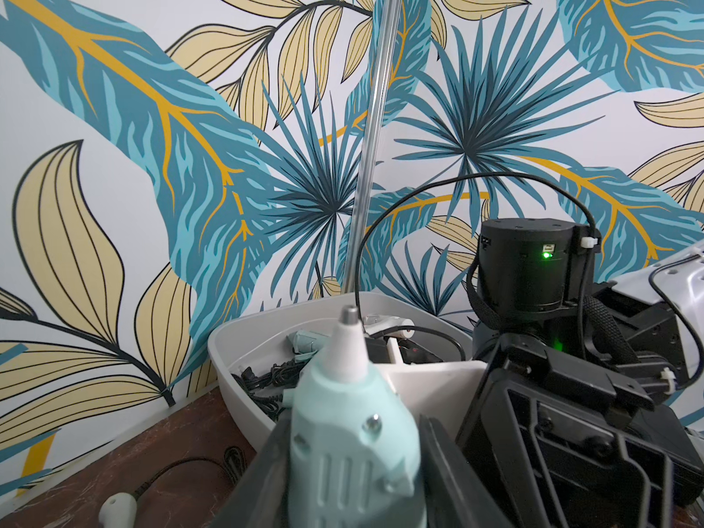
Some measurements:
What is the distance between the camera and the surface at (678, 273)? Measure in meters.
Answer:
0.217 meters.
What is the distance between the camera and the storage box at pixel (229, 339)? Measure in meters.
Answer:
0.506 meters.
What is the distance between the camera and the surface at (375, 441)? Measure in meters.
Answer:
0.069 meters.
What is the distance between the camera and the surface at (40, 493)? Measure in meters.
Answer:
0.329 meters.
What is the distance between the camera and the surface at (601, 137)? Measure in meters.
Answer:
0.589 meters.
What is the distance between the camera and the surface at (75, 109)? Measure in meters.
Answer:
0.300 meters.
